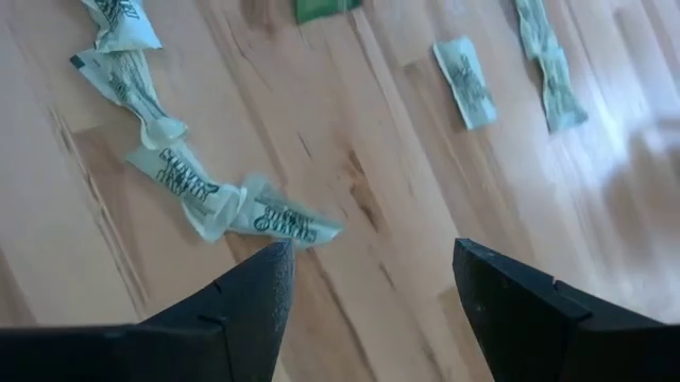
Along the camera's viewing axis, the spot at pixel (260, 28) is 20 cm out.
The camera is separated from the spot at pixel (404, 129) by 22 cm.
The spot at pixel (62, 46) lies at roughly 17 cm from the camera.
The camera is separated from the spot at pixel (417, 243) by 22 cm.
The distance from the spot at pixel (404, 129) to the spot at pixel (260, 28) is 10 cm.
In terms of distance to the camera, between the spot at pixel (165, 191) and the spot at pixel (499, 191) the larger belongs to the spot at pixel (499, 191).
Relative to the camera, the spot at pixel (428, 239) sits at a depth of 22 cm.
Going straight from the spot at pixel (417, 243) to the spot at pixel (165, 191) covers 15 cm.
